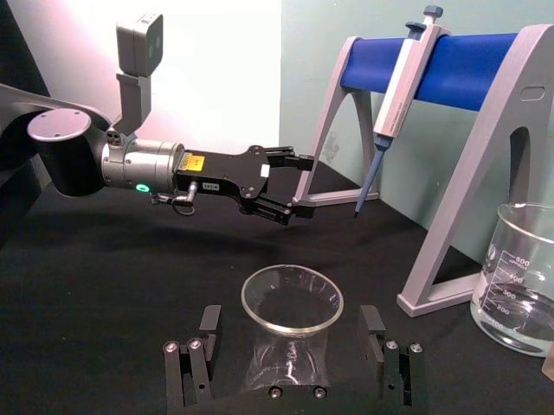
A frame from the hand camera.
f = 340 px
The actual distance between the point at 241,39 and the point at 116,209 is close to 65.9 centimetres.
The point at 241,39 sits 97.8 centimetres from the camera.
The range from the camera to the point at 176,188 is 36.8 centimetres.
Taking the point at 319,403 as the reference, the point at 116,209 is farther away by 47.4 centimetres.
